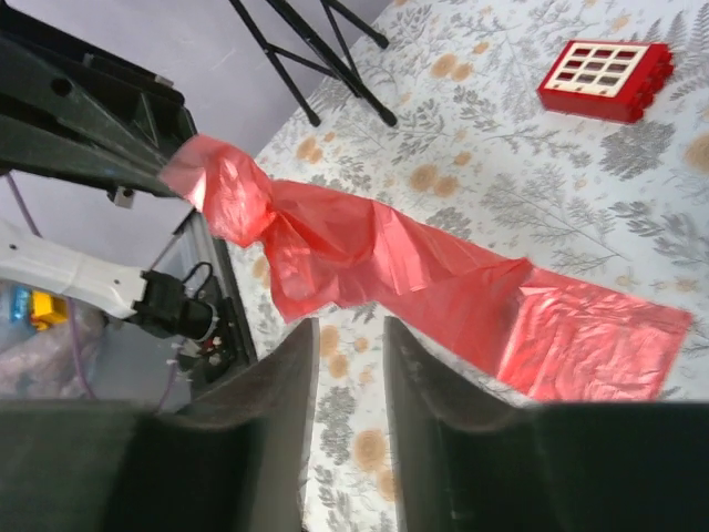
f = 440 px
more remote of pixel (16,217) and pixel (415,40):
Pixel (16,217)
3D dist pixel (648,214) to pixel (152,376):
79.4 cm
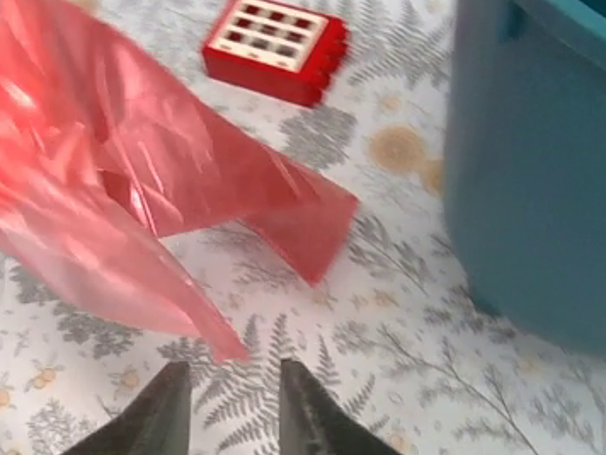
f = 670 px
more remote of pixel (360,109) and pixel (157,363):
Pixel (360,109)
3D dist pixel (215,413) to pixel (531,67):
28.9 cm
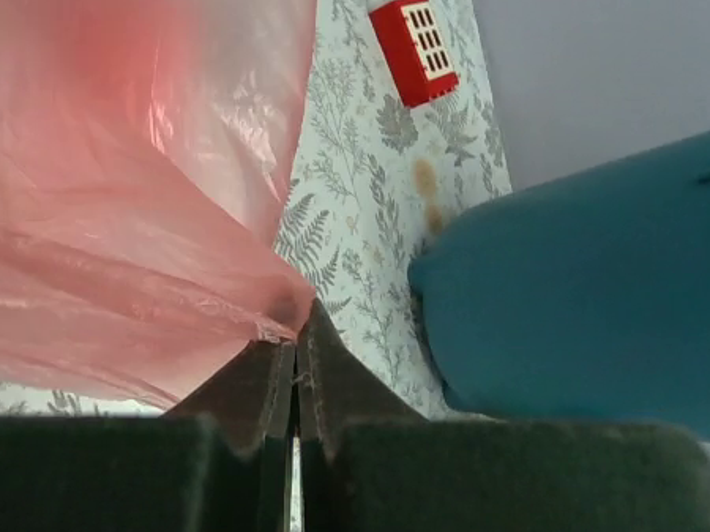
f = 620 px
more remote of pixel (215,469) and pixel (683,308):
Pixel (683,308)
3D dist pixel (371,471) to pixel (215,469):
1.2 cm
